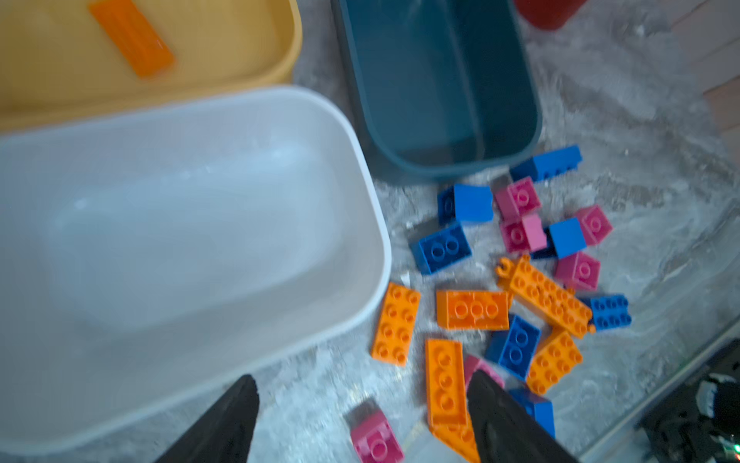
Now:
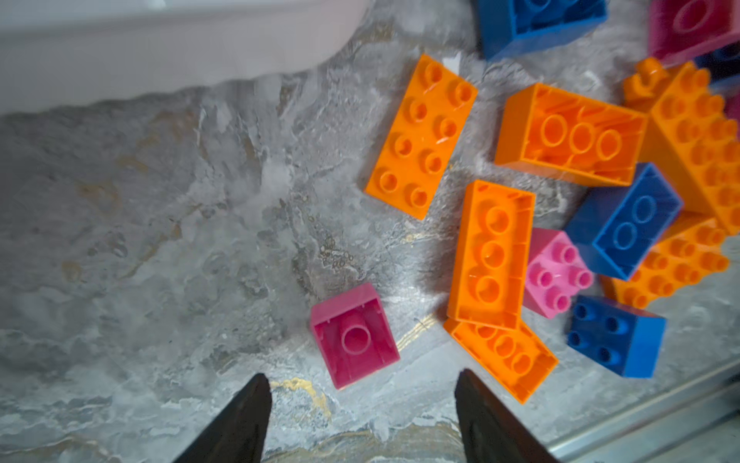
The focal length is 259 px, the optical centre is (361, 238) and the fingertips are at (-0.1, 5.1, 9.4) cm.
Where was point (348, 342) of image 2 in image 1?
[375, 452]
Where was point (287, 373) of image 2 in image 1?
out of view
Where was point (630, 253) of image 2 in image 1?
[522, 364]
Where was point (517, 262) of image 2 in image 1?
[460, 383]
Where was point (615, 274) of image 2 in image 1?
[518, 377]
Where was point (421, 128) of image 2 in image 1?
[396, 318]
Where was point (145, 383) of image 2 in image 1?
out of view
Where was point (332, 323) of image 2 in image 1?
[363, 441]
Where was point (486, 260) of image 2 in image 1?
[442, 384]
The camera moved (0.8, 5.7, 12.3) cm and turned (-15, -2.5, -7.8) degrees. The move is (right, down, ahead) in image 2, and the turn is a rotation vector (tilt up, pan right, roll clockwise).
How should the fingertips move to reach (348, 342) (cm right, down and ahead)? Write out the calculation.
Same point in image 1: (375, 452)
Lens distortion: small, but non-square pixels can throw off triangulation
Depth ≈ 11.9 cm
Right of the camera ≈ -0.6 cm
Down from the camera ≈ 4.4 cm
Offset = (right, down, depth) − fingertips = (-0.6, 4.4, 11.9) − (-0.1, 5.1, 9.4) = (-0.5, -0.7, 2.5) cm
Is that point where the fingertips would close? no
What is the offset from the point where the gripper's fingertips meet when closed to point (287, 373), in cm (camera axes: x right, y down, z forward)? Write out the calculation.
Same point in image 1: out of view, so can't triangulate
Depth ≈ 13.5 cm
Right of the camera ≈ -3.9 cm
Down from the camera ≈ 6.6 cm
Offset = (right, down, depth) − fingertips = (-3.9, 6.6, 13.5) − (-0.1, 5.1, 9.4) = (-3.8, 1.5, 4.1) cm
Is that point where the fingertips would close? no
